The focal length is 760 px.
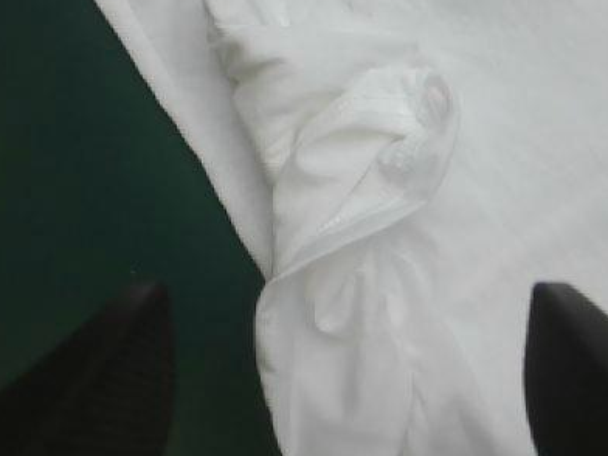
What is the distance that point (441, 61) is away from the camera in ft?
0.967

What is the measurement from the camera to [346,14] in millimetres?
298

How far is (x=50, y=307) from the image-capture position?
303 mm

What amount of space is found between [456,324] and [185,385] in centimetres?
10.3

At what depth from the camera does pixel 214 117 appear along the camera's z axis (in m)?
0.301

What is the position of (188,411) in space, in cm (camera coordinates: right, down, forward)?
(-4.2, 6.7, 29.8)

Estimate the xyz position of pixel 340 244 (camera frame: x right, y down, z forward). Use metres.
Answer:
(0.012, 0.005, 0.260)

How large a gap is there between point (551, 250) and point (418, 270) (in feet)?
0.169

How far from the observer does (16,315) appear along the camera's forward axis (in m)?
0.303

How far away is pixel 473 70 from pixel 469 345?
10.4 centimetres

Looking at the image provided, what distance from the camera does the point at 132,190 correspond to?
30.3 centimetres

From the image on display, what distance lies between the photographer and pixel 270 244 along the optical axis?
298mm

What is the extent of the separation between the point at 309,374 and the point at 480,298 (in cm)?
7.0

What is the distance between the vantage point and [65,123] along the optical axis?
30.5 centimetres

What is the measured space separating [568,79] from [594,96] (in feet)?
0.039

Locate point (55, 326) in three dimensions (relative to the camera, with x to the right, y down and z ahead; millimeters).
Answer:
(-93, 36, 302)

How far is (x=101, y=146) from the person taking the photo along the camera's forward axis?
0.304m

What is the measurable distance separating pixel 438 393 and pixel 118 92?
166 mm
